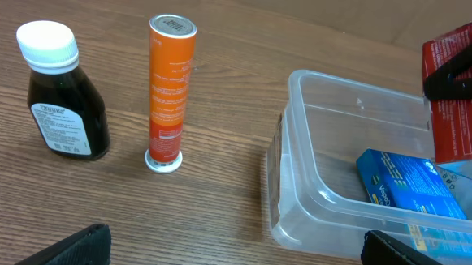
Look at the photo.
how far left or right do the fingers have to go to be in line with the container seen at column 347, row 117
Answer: 11.0 centimeters right
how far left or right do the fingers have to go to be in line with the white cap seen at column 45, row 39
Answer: 11.3 centimeters left
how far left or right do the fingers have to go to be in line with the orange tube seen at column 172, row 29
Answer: 3.6 centimeters left
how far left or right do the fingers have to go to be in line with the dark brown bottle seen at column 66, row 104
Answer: 11.8 centimeters left
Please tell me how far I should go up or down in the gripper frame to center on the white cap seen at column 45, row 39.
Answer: 6.1 centimeters up
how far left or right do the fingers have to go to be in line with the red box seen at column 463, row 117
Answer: 13.3 centimeters right
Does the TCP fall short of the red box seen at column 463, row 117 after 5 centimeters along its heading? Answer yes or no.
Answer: yes
